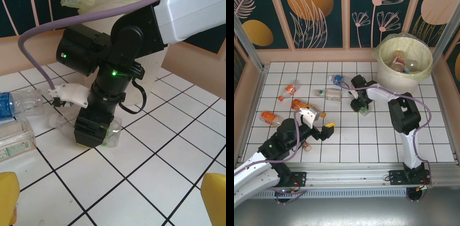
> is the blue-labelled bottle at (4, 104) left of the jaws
Yes
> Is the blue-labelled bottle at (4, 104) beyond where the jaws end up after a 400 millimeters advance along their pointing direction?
No
